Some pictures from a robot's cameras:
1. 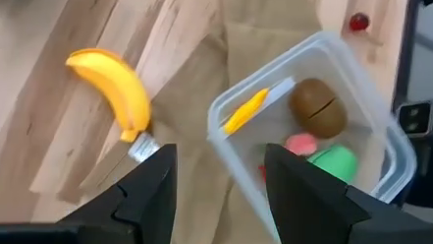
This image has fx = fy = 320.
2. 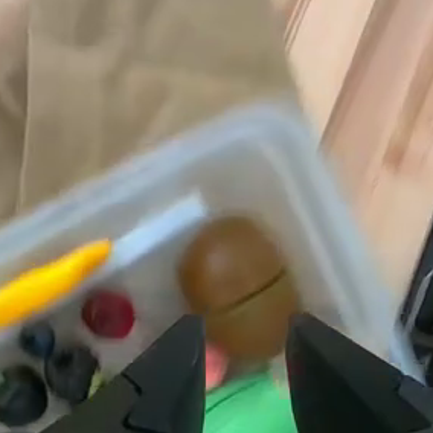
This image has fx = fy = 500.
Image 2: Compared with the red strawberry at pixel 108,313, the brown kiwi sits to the right in the photo.
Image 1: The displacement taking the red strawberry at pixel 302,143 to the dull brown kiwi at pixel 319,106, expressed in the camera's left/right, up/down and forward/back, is 1.5 centimetres to the right, 3.9 centimetres up and 0.9 centimetres back.
